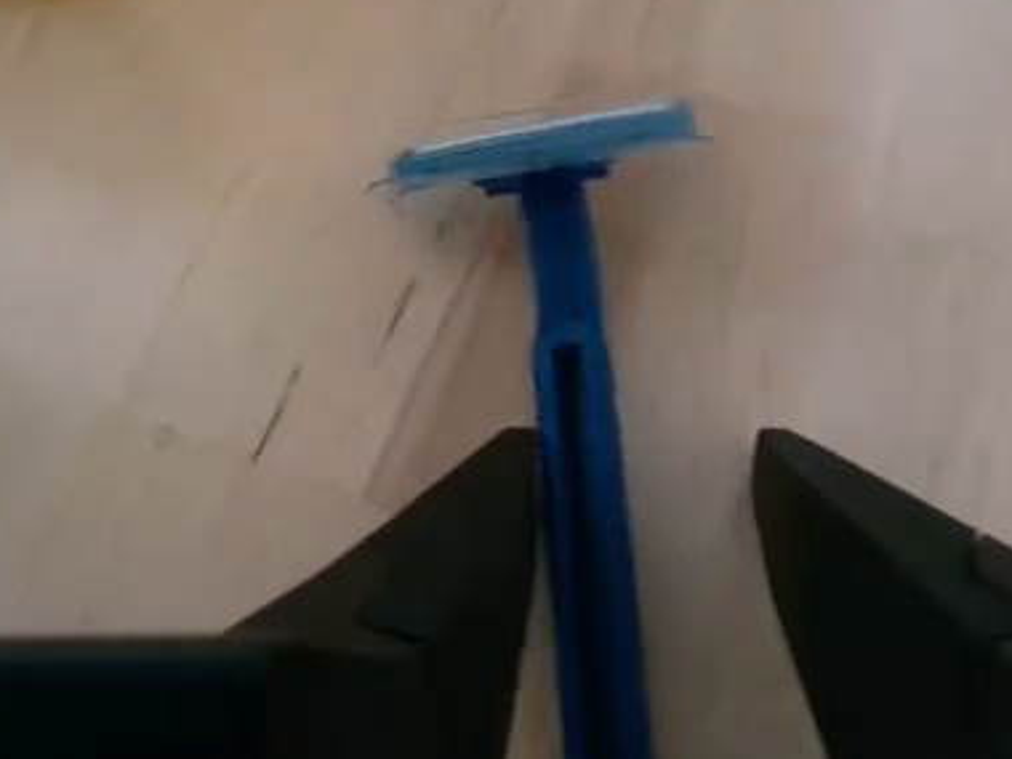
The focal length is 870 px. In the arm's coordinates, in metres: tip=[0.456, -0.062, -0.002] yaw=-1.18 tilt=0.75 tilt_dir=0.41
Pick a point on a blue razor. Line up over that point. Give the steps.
Blue razor: pixel (571, 344)
Going straight down, the gripper lands at: (651, 476)
Offset right in the picture ~ -0.010 m
Offset up in the picture ~ 0.015 m
Picture right, in the arm's axes = (cos(yaw), sin(yaw)) = (cos(-1.18), sin(-1.18)) = (0.381, -0.925)
Picture up, in the arm's axes = (-sin(yaw), cos(yaw)) = (0.925, 0.381)
Move = offset right * picture right + offset up * picture up = -0.010 * (0.381, -0.925) + 0.015 * (0.925, 0.381) = (0.010, 0.015) m
Target = tip + move = (0.456, -0.062) + (0.010, 0.015) = (0.466, -0.047) m
Distance to move = sqrt(0.010**2 + 0.015**2) = 0.018 m
Lined up before moving (within 0.02 m)? 0.018 < 0.02, so yes
